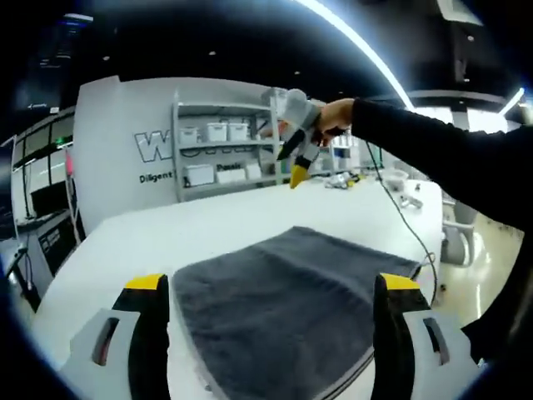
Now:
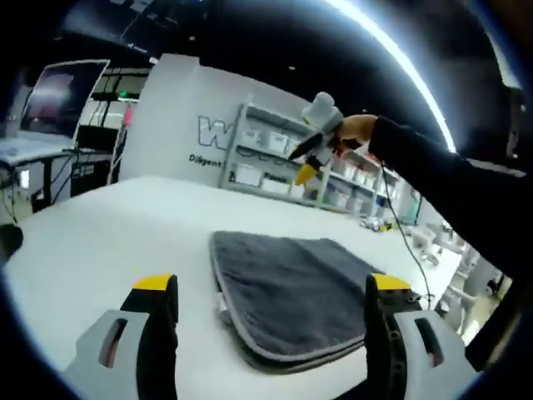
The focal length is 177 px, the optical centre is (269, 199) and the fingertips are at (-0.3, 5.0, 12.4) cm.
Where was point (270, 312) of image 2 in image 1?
[251, 369]
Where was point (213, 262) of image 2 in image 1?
[180, 319]
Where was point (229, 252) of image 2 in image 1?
[194, 300]
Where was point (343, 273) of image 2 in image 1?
[322, 272]
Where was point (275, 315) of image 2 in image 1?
[257, 370]
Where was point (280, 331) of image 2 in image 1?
[268, 389]
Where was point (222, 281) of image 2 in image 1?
[193, 346]
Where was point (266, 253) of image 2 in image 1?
[231, 282]
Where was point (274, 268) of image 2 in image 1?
[243, 301]
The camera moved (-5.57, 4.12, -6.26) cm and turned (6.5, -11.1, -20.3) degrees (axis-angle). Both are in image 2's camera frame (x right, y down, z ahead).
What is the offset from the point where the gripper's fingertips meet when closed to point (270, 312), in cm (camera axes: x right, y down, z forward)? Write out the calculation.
Same point in image 1: (251, 369)
Lens distortion: too large to triangulate
Depth ≈ 16.3 cm
Right of the camera ≈ 0.1 cm
Down from the camera ≈ 12.3 cm
Offset = (right, down, depth) − fingertips = (0.1, 12.3, 16.3) − (-0.3, 5.0, 12.4) = (0.4, 7.3, 3.9) cm
Between the fingers? no
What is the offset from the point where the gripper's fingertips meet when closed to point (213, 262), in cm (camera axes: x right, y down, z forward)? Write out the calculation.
Same point in image 1: (180, 319)
Lens distortion: too large to triangulate
Depth ≈ 25.0 cm
Right of the camera ≈ -8.6 cm
Down from the camera ≈ 9.6 cm
Offset = (right, down, depth) − fingertips = (-8.6, 9.6, 25.0) − (-0.3, 5.0, 12.4) = (-8.3, 4.6, 12.6) cm
Between the fingers? no
